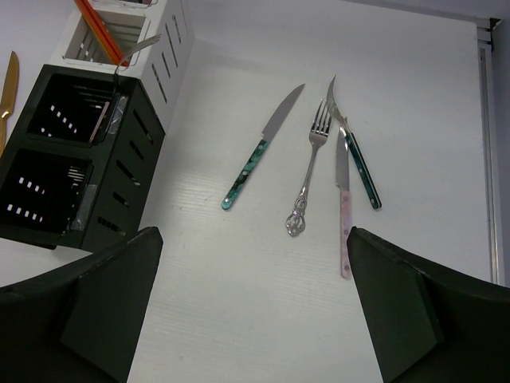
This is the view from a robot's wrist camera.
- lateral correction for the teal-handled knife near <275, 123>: right
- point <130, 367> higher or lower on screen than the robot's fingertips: lower
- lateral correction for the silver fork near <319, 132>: right
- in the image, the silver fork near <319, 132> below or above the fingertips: above
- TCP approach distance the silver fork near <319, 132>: 28.6 cm
